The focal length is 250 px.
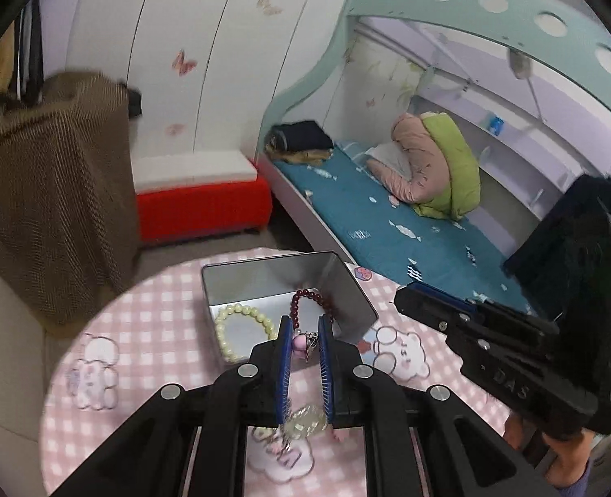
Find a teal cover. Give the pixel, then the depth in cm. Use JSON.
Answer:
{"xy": [388, 223], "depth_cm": 110.9}

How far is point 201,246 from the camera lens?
4.149ft

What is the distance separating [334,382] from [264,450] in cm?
16.3

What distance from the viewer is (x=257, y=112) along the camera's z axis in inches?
50.39

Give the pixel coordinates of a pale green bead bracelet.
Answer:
(243, 313)

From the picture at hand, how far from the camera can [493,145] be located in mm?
1234

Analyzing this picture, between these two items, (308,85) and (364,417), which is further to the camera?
(308,85)

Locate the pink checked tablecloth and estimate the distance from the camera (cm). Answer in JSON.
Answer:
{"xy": [151, 333], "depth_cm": 21.3}

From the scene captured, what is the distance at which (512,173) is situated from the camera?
1.167 meters

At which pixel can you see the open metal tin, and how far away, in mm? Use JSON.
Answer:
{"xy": [349, 288], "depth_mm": 260}

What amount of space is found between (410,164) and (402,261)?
0.703 metres

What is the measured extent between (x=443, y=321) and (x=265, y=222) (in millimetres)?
1342

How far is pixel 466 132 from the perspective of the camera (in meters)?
1.375

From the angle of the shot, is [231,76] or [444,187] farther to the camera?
[444,187]

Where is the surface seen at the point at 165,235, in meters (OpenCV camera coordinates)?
(-0.680, -0.072, 1.098)

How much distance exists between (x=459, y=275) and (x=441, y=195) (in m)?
0.496

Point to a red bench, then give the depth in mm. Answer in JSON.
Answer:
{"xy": [200, 207], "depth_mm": 1115}

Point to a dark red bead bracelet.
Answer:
(306, 295)

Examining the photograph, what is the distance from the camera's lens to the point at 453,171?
1186mm

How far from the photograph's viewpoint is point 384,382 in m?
0.072

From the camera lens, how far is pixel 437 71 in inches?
57.18

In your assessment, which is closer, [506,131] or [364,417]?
[364,417]

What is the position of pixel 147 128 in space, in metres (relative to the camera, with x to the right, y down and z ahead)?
(-0.808, -0.622, 1.004)
